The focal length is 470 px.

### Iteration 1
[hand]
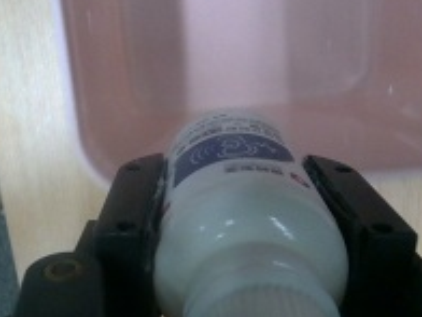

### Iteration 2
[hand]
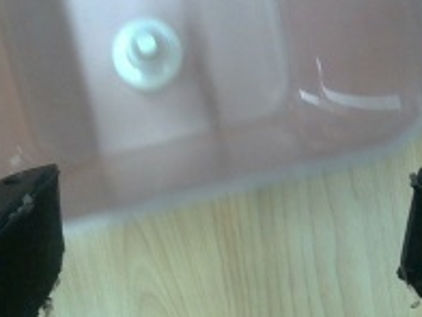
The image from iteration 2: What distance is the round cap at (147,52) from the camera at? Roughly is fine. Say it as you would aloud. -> ten inches
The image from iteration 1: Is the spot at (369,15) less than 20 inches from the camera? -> yep
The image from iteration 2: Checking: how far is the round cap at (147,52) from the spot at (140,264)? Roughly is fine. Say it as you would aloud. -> five inches
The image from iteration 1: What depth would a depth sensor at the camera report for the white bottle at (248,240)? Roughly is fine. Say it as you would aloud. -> three inches
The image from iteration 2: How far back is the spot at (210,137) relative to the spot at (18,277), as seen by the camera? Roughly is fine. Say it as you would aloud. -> seven inches
